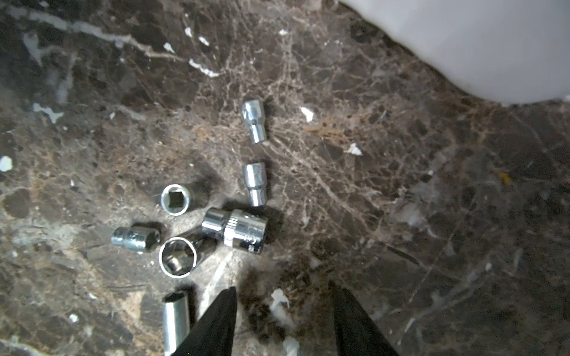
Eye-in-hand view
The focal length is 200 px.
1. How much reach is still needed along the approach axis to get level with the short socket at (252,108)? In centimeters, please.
I'd say 3.3 centimeters.
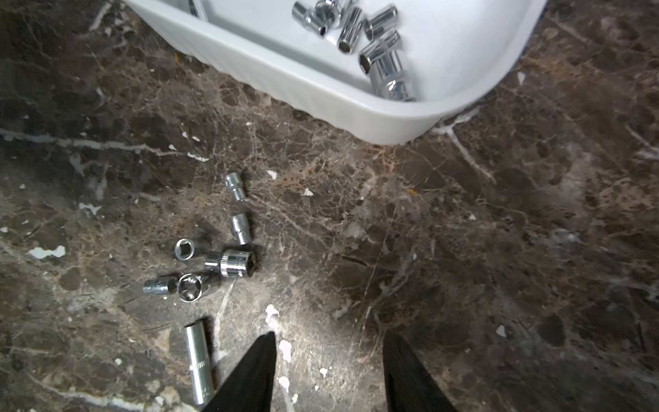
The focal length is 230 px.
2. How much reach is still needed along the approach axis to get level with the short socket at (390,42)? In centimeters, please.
I'd say 11.9 centimeters.
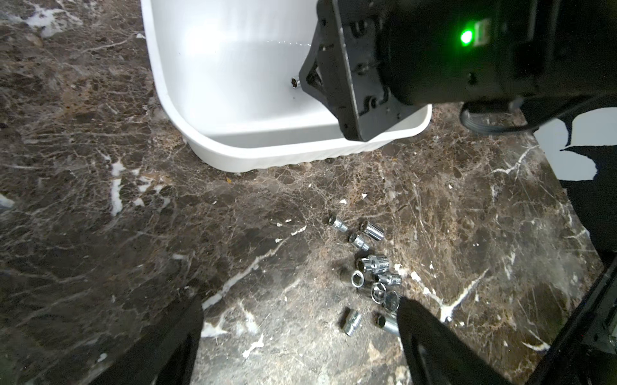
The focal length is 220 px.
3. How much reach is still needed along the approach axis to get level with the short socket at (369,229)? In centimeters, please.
I'd say 11.8 centimeters.
